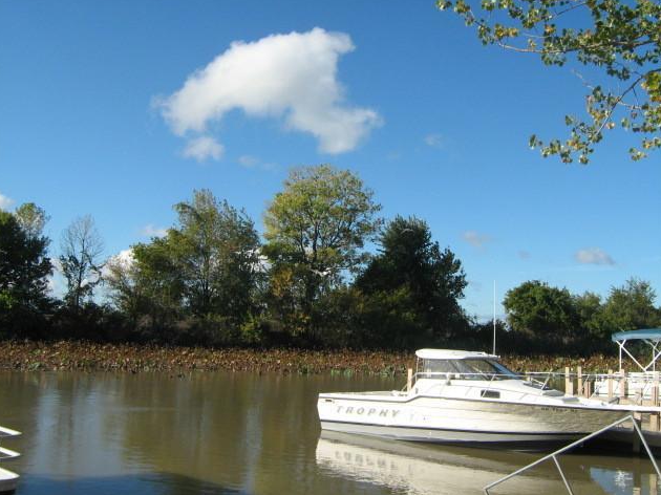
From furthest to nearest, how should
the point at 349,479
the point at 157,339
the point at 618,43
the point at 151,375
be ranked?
the point at 157,339
the point at 151,375
the point at 349,479
the point at 618,43

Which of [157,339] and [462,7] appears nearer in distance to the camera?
[462,7]

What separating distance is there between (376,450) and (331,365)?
22609 millimetres

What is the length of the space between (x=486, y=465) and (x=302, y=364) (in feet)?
79.0

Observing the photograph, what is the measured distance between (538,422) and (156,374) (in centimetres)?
2149

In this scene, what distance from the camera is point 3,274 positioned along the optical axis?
45.1 meters

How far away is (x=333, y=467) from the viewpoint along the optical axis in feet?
48.6

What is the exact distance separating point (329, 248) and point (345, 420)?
3566cm

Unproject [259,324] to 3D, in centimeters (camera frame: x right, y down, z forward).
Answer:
(-504, 549, 5026)

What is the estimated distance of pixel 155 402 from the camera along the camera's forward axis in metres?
23.9

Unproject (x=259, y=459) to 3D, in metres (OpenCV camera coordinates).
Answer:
(-1.51, 4.53, 15.05)

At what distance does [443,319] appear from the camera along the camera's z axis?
5716 cm

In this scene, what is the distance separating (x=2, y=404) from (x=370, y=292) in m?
36.6

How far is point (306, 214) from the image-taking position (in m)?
54.9

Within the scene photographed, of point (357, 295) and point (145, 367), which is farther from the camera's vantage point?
point (357, 295)

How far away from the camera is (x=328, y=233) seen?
55.1 meters

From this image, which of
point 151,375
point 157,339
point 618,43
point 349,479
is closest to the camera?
point 618,43

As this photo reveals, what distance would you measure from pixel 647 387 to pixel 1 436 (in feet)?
50.8

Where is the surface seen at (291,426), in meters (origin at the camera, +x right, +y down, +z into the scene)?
(-1.12, 5.09, 20.09)

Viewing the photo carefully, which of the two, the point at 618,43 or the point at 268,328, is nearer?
the point at 618,43

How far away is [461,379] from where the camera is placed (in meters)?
18.0

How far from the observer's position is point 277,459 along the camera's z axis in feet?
50.0

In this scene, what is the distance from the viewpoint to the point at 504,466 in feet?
50.6
